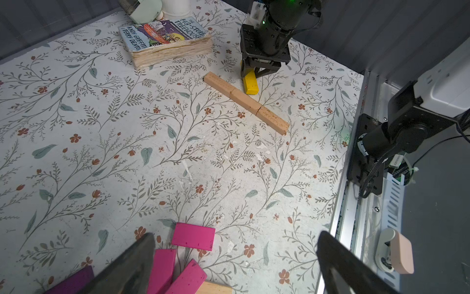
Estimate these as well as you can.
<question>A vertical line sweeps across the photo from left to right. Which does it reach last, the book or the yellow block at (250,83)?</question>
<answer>The yellow block</answer>
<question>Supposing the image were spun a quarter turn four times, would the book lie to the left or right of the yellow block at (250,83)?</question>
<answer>Left</answer>
